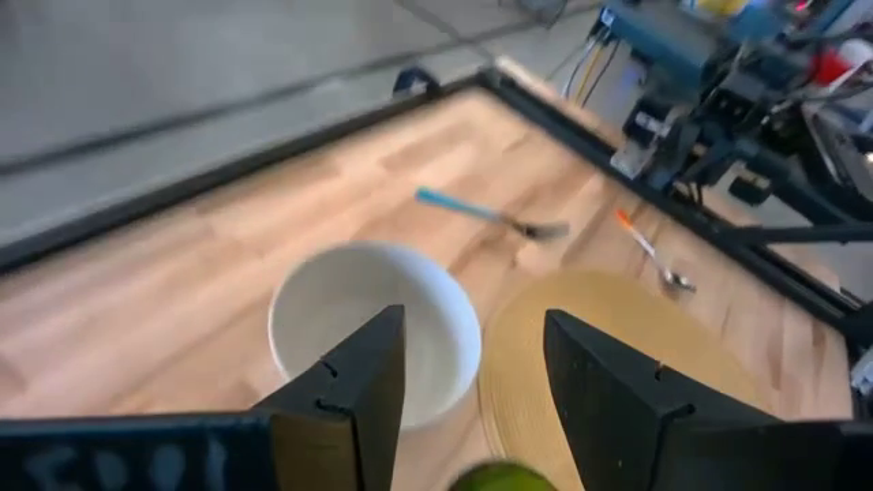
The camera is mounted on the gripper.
With 0.5 m more along my pointing direction, would I still be short of the bowl located at (362, 277)?
No.

how much to nudge the hand left or right for the bowl located at (362, 277)
I need it in m.
left 0.083

